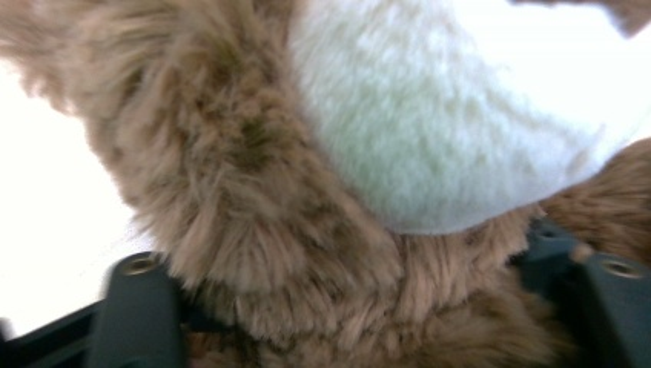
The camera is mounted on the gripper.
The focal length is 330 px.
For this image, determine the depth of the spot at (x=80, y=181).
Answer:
12.6 cm
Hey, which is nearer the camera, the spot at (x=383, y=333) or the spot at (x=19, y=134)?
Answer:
The spot at (x=383, y=333)
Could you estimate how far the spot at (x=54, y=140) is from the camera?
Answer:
12.9 cm
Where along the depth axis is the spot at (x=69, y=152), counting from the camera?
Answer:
12.9 cm
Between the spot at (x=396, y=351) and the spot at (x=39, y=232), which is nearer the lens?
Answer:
The spot at (x=396, y=351)
